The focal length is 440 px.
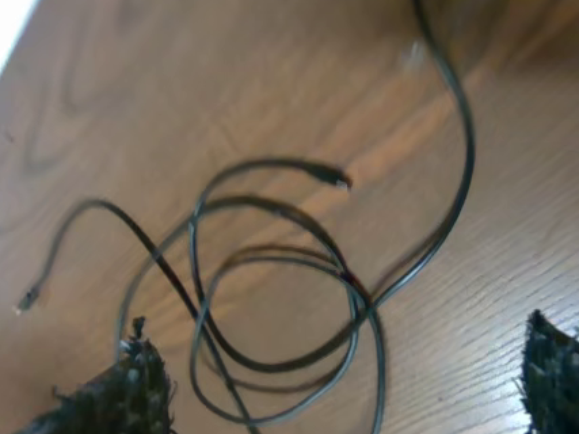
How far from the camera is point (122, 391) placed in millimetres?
80

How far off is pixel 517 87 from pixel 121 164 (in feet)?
1.038

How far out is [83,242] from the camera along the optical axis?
0.434 metres

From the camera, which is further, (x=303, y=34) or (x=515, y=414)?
(x=303, y=34)

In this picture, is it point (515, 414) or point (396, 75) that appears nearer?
point (515, 414)

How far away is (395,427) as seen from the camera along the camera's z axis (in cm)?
28.0

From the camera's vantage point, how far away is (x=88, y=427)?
0.071m

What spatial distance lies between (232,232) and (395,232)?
0.418 feet

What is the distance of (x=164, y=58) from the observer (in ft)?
1.159

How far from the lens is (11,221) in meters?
0.497

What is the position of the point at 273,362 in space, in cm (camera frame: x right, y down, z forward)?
(-1.1, 10.7, 32.8)

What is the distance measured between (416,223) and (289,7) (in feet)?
0.538

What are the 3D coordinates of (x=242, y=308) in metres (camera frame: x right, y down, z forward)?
(-0.035, 0.069, 0.338)

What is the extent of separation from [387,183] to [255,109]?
0.361 ft

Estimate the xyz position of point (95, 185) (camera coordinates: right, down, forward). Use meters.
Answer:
(-0.174, -0.029, 0.415)

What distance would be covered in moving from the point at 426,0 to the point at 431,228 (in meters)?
0.130

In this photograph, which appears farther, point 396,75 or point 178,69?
point 178,69

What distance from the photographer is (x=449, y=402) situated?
25.9cm

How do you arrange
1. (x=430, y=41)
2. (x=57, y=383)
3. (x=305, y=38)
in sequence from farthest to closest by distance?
(x=57, y=383) → (x=305, y=38) → (x=430, y=41)

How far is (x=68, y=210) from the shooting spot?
0.441m

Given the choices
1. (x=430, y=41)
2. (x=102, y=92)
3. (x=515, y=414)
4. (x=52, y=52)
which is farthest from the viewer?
(x=52, y=52)

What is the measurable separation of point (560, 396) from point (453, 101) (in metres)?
0.200

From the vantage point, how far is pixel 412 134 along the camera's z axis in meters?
0.253
